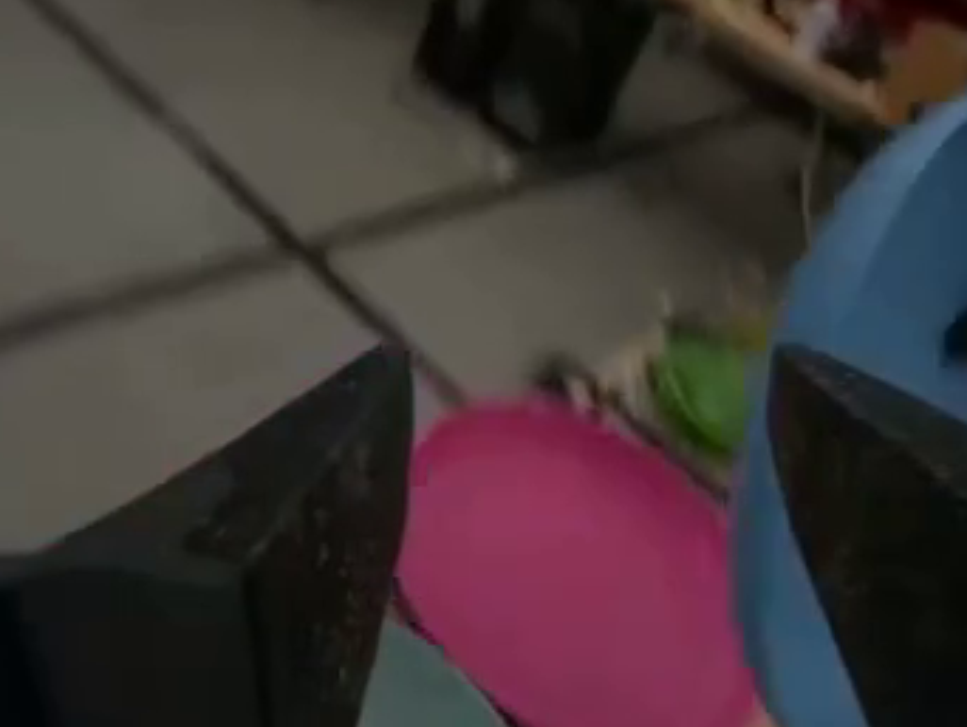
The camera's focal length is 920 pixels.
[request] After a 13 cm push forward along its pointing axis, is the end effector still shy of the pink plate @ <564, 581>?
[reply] yes
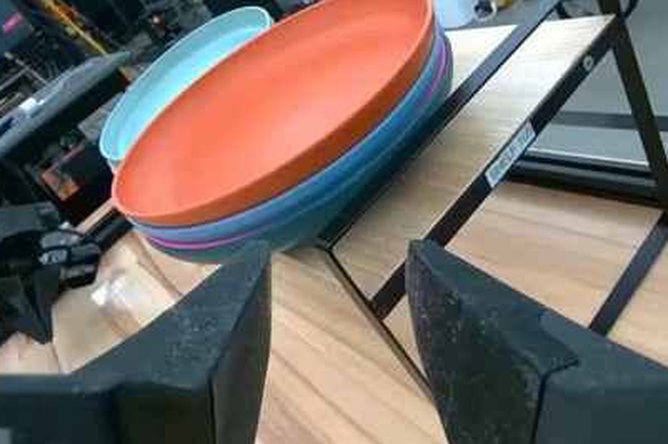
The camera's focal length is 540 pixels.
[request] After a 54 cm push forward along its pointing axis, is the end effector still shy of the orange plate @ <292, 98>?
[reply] no
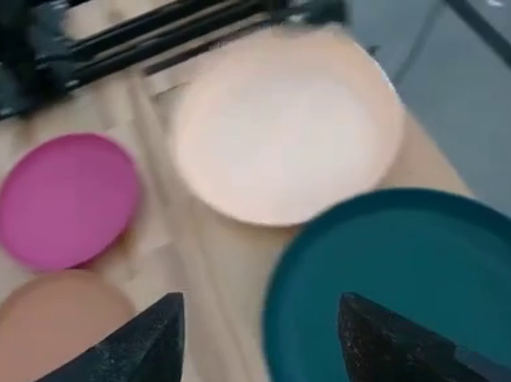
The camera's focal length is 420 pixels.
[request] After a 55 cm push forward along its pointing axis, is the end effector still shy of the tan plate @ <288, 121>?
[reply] no
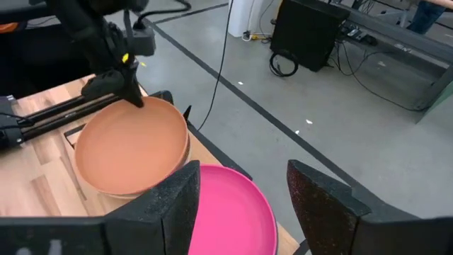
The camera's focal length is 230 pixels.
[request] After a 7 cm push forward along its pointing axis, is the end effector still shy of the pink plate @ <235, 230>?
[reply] yes
